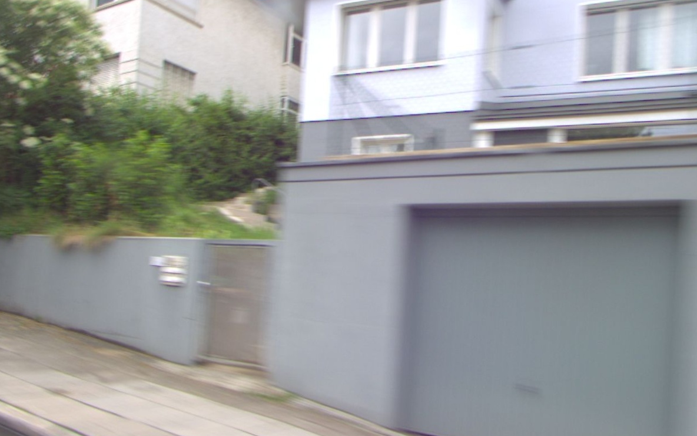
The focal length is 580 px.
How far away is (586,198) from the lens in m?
4.79

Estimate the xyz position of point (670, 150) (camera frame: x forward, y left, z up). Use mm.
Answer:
(4500, -2565, 520)

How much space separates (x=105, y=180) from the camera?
30.5ft

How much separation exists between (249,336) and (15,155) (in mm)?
5992

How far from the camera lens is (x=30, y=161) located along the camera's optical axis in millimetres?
10348

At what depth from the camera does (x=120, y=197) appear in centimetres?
904

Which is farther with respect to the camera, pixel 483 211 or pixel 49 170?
pixel 49 170

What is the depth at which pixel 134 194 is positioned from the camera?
344 inches

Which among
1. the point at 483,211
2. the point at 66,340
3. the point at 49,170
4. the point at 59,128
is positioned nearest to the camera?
the point at 483,211

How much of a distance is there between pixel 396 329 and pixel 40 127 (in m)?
8.41

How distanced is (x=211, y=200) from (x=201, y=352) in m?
7.82

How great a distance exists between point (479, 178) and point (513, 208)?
0.41 metres

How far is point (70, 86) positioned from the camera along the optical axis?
35.9 ft

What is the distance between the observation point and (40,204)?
33.5 feet

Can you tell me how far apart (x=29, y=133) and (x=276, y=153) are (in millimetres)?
7264

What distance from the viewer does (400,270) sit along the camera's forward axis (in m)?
5.72

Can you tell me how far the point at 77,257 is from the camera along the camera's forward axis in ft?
28.4

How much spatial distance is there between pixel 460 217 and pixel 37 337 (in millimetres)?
5979

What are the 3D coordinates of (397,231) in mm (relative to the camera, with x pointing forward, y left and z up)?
(5782, -495, -138)

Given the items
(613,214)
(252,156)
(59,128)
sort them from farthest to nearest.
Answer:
(252,156), (59,128), (613,214)

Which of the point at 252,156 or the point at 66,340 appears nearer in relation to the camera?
the point at 66,340

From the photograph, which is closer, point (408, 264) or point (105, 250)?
point (408, 264)

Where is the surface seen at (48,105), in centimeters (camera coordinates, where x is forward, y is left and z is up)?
(1146, 549, 196)
